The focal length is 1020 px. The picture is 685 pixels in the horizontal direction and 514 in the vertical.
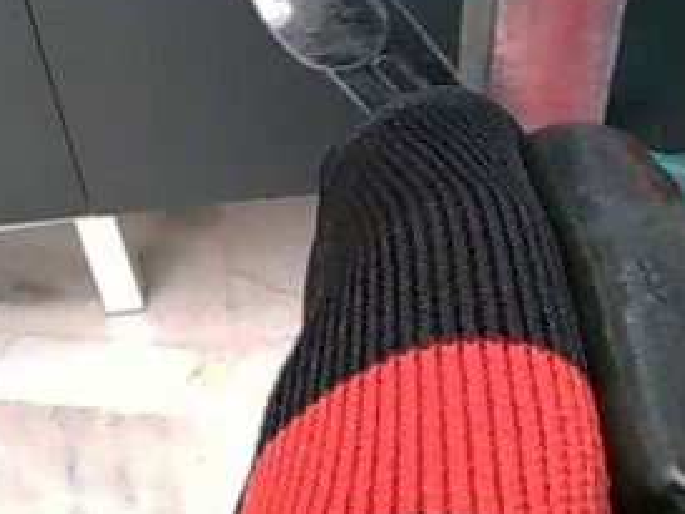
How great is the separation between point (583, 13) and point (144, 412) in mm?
896

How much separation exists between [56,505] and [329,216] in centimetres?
88.4

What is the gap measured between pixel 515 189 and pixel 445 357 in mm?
20

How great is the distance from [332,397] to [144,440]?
35.71 inches

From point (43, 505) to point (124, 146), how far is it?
1.104ft

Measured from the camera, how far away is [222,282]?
1061 mm

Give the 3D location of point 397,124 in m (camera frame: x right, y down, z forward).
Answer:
(0.005, -0.012, 0.088)

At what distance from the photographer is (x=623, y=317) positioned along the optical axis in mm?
67

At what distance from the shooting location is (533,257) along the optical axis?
0.07 metres

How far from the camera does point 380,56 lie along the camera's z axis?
0.11 metres

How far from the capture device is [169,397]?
96.8 cm

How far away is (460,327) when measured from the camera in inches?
2.45

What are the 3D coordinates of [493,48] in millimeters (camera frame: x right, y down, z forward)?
(16, -23, 109)

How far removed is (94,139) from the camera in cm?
77.7

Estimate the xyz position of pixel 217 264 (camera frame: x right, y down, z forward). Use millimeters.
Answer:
(-132, 7, 1078)

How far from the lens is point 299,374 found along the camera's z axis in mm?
66

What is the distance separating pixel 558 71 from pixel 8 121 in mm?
705

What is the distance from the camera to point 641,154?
95 millimetres
